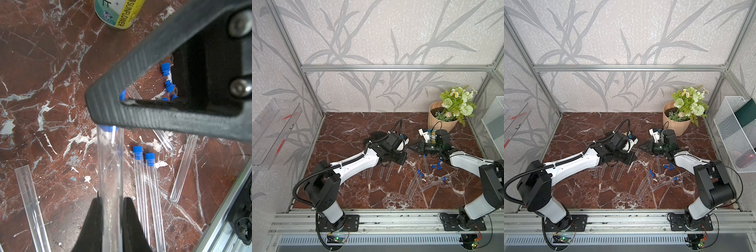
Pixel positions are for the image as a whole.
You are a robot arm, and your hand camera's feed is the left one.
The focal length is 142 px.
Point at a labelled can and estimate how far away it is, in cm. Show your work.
Position in the image: (117, 12)
Opposite edges: (97, 14), (137, 14)
Apparent size = 137 - 97 = 40 px
Real size ~ 7.0 cm
Distance from the camera = focal length * real size / apparent size = 142 * 7.0 / 40 = 24.9 cm
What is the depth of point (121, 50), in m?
0.260
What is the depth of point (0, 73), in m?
0.189
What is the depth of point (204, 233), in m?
0.268
